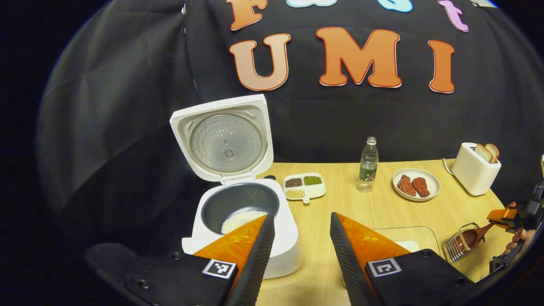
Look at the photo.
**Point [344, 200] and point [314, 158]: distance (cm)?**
around 38.7 centimetres

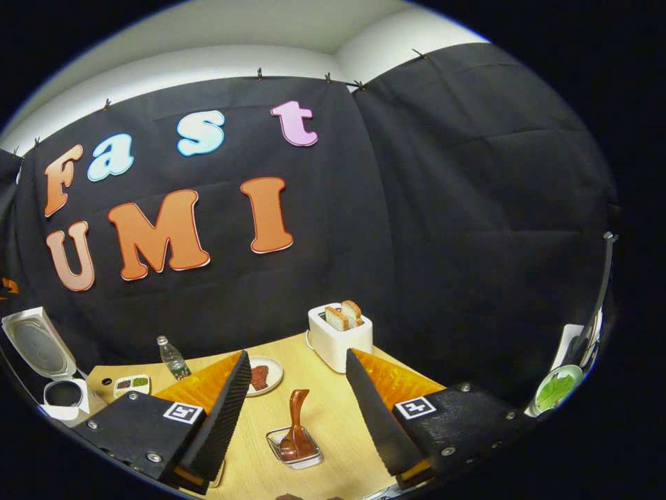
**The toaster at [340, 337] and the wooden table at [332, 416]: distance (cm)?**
around 23.4 centimetres

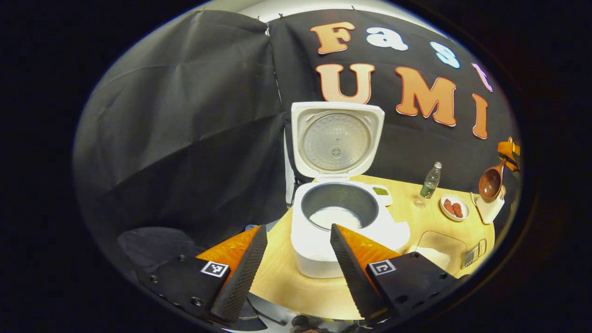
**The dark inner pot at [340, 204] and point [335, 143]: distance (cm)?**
around 22.5 centimetres

